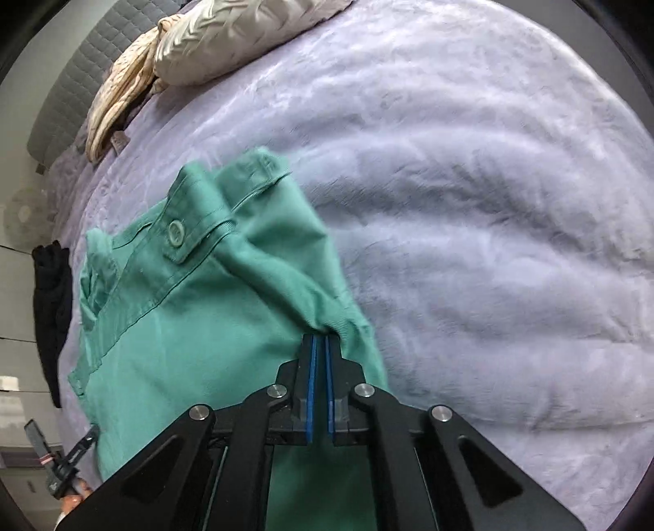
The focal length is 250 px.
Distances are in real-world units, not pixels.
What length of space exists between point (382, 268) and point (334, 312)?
0.03 meters

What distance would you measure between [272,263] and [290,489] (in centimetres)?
11.6

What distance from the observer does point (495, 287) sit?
9.0 centimetres

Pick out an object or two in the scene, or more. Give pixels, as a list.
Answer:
- grey quilted headboard (77, 77)
- cream pillow (245, 36)

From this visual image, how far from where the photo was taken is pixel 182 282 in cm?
13.4

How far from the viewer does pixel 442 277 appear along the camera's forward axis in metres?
0.10

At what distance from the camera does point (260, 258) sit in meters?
0.12

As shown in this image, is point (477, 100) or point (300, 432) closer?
point (300, 432)

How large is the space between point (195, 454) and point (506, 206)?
0.490ft

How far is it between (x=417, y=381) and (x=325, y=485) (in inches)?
2.58

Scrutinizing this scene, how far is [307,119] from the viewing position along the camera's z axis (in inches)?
5.47

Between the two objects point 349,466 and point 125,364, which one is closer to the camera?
point 349,466

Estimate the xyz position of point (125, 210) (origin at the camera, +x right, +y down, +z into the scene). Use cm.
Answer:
(-23.9, -8.2, 23.2)

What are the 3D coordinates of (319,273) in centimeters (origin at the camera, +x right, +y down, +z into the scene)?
(0.0, -0.2, 11.3)

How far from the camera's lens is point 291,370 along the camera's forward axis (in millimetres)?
86

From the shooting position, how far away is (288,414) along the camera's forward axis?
68mm

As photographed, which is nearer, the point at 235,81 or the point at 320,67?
the point at 320,67

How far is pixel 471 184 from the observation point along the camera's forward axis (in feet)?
0.32
